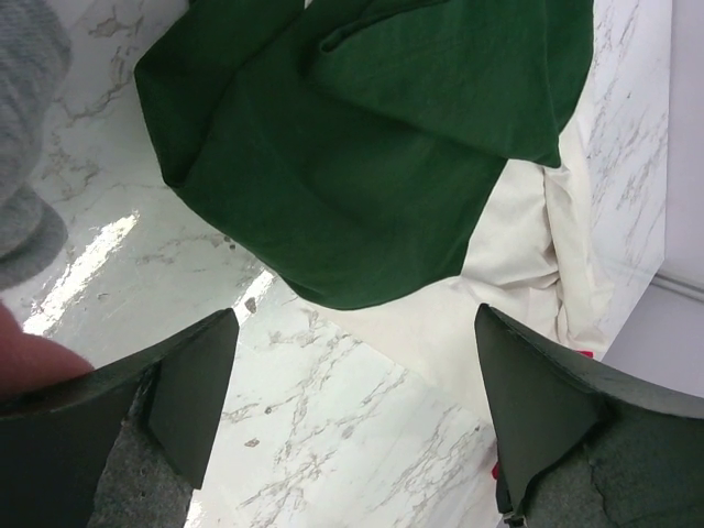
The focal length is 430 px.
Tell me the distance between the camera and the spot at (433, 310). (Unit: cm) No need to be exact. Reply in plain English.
The estimated depth of the spot at (433, 310) from the camera is 36 cm.
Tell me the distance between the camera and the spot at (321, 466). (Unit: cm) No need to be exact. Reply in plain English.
The estimated depth of the spot at (321, 466) from the camera is 35 cm.
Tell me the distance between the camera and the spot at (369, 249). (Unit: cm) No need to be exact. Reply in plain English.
The estimated depth of the spot at (369, 249) from the camera is 25 cm.
